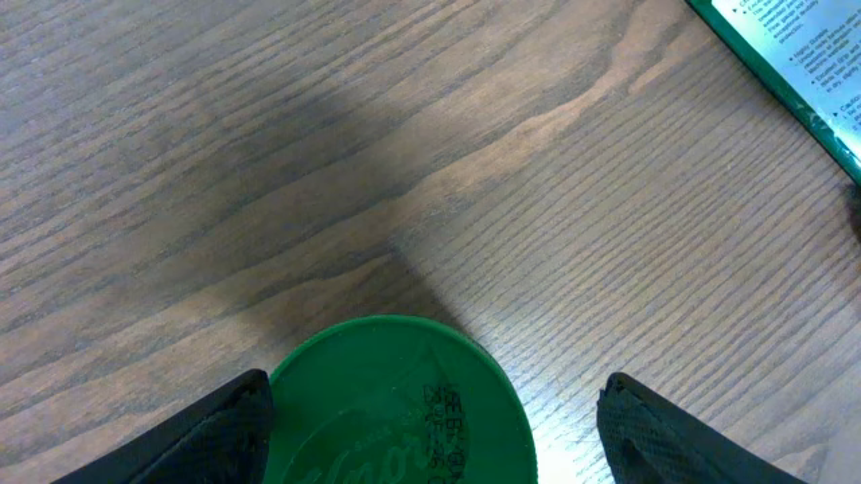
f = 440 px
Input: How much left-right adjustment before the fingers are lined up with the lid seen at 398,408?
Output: Left 0.7 cm
